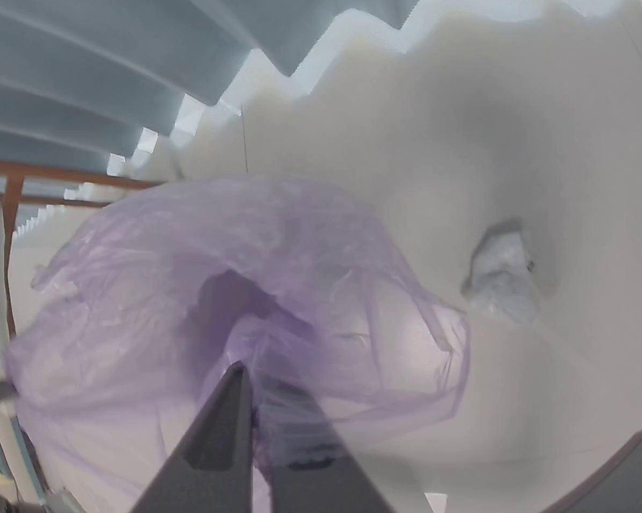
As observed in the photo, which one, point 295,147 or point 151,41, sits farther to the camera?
point 295,147

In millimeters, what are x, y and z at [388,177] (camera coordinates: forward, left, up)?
(436, -109, 123)

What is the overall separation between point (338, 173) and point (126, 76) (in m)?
0.465

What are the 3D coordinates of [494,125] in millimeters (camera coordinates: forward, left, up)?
(363, -264, 182)

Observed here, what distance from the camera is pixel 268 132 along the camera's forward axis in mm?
521

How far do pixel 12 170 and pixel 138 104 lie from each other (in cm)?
29.9

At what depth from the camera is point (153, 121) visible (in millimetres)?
517

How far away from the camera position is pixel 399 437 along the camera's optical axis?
449 mm

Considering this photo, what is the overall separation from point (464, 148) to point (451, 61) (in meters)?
0.145

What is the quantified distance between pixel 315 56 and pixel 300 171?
236 mm

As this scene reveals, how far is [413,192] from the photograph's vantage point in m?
0.425

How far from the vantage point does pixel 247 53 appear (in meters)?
0.464

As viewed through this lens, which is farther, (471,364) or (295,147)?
(295,147)

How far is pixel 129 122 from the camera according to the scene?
1.542 ft

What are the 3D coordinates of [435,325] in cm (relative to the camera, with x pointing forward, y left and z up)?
(40.7, -16.9, -10.1)

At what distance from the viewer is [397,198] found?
43.6cm

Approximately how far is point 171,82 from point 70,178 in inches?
10.14

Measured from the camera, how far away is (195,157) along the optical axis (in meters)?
0.610

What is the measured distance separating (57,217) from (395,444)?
1.593 metres

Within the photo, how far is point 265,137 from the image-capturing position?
0.524 m
